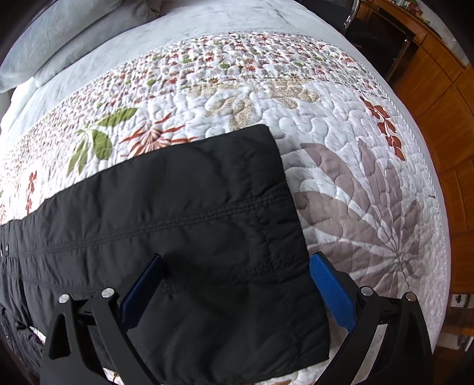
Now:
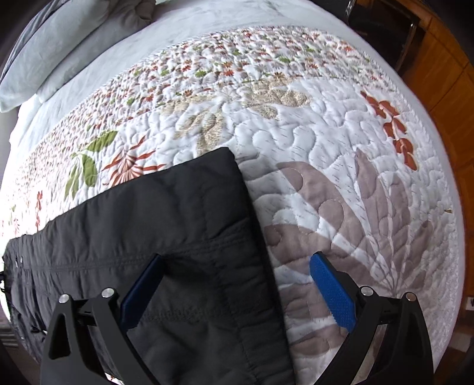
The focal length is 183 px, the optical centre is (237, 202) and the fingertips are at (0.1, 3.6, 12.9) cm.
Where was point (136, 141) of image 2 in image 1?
[161, 116]
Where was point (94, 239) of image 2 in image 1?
[109, 210]
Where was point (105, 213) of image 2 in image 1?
[127, 181]
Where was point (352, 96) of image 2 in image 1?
[354, 99]
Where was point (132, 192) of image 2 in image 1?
[164, 158]
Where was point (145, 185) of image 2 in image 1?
[179, 152]
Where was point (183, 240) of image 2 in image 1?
[226, 200]
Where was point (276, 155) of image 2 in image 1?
[299, 137]
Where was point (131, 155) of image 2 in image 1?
[156, 128]
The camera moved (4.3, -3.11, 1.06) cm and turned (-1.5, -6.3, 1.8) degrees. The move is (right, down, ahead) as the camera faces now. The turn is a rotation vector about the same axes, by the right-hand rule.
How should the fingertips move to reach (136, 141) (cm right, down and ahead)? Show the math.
In image 1: (161, 116)
Lens distortion: too large to triangulate
Depth ≈ 17.1 cm
Right of the camera ≈ -11.1 cm
Down from the camera ≈ -6.8 cm
Offset = (right, down, depth) - fingertips = (-11.1, -6.8, 17.1) - (0.1, 3.6, 12.9) = (-11.2, -10.4, 4.2) cm
Between the fingers? no
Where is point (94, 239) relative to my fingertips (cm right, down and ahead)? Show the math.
In image 1: (109, 210)
Lens distortion: too large to triangulate
Depth ≈ 13.5 cm
Right of the camera ≈ -14.0 cm
Down from the camera ≈ 3.6 cm
Offset = (right, down, depth) - fingertips = (-14.0, 3.6, 13.5) - (0.1, 3.6, 12.9) = (-14.1, 0.0, 0.6) cm
Between the fingers? no
